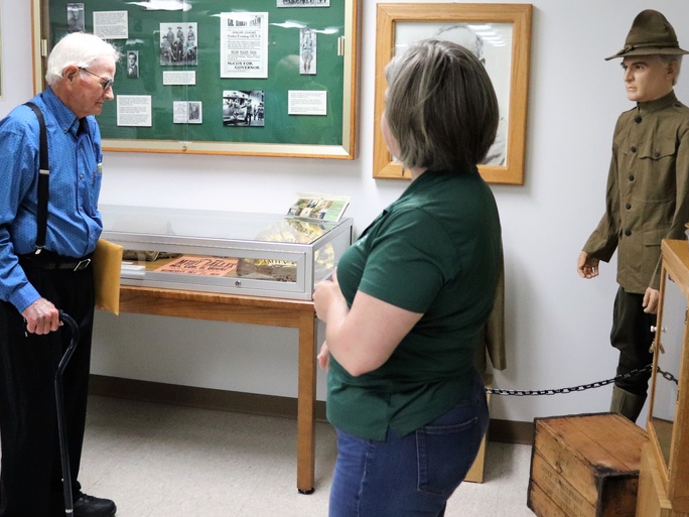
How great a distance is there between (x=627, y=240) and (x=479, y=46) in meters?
1.02

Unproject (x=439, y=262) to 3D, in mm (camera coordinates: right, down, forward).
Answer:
(163, 7, 1383)

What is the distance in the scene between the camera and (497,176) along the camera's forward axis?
3.44m

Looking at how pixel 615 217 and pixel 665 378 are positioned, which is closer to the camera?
pixel 665 378

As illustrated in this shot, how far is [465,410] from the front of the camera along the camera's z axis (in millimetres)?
1549

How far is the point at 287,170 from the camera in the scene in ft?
12.1

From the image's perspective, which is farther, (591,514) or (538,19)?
(538,19)

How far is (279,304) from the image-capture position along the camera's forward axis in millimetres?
3081

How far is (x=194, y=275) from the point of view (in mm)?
3191

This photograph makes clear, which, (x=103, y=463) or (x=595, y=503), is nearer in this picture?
(x=595, y=503)

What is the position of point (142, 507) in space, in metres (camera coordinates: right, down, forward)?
(-0.76, 0.93, 3.00)

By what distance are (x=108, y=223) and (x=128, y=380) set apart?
3.31ft

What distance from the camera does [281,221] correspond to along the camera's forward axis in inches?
136

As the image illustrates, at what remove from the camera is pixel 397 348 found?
149 centimetres

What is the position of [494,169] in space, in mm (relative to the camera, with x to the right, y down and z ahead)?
(637, -379, 3442)

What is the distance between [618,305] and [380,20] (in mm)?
1529

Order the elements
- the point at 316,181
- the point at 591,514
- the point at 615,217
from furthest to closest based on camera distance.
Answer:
1. the point at 316,181
2. the point at 615,217
3. the point at 591,514

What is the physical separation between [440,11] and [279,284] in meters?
1.34

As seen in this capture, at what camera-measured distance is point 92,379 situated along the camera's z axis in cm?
412

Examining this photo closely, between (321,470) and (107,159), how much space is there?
1.82m

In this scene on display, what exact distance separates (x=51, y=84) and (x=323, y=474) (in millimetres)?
1864

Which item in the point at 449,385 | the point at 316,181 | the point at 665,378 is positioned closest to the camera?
the point at 449,385

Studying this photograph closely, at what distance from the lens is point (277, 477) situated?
330 cm
